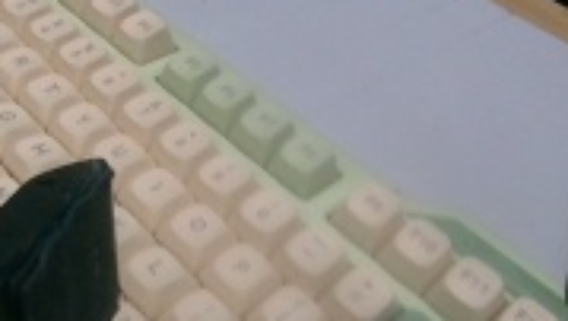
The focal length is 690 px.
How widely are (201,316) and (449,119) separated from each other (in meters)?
0.189

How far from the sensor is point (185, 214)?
0.663 feet

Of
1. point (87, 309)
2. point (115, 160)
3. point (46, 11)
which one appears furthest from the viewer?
point (46, 11)

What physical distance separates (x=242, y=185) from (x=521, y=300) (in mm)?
87

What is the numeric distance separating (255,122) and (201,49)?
0.137 feet

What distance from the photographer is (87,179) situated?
8.9 centimetres

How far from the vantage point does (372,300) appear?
187 millimetres

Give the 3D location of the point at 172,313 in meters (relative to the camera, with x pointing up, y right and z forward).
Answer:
(-0.039, -0.029, 0.177)

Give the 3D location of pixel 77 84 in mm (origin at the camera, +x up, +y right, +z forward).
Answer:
(26, -72, 242)

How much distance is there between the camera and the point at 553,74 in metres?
0.380

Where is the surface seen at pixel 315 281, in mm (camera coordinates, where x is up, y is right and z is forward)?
(-34, 9, 191)

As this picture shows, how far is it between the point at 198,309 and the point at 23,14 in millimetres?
144

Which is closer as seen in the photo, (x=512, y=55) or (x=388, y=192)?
(x=388, y=192)

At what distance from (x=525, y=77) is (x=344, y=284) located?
0.744ft

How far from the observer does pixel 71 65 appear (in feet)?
0.796

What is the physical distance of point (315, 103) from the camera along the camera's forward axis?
0.315m

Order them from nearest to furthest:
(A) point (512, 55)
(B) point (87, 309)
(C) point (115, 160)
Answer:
1. (B) point (87, 309)
2. (C) point (115, 160)
3. (A) point (512, 55)

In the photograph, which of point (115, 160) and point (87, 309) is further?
point (115, 160)

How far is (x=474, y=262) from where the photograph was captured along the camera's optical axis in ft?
0.652

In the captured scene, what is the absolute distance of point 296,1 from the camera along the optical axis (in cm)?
38.5

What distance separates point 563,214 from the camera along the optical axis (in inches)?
11.48

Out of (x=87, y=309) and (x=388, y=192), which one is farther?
(x=388, y=192)

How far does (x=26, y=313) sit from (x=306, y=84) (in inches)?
10.47
